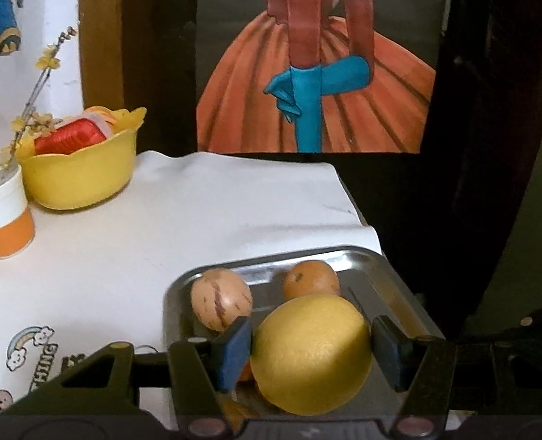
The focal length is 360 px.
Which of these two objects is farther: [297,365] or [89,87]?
[89,87]

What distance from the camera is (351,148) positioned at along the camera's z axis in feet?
2.927

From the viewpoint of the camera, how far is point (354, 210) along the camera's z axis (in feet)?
1.505

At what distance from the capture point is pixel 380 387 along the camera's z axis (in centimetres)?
22.6

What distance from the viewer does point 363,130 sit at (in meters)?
0.872

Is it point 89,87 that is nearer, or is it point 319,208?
point 319,208

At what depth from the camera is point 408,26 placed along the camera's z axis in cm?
73.6

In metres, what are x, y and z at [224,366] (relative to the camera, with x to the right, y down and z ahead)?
(-0.016, 0.048, 0.109)

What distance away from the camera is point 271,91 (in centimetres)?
79.2

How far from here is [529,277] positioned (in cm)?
64.7

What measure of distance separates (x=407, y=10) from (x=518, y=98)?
0.343 metres

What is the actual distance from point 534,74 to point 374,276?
0.665 meters

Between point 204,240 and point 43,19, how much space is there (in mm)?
490

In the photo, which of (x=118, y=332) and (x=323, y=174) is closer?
(x=118, y=332)

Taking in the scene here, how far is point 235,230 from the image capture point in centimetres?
41.3

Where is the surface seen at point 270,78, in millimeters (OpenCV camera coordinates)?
(-8, -326, 774)

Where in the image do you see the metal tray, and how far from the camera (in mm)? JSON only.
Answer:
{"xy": [178, 311], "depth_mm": 287}

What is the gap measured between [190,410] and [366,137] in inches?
35.20
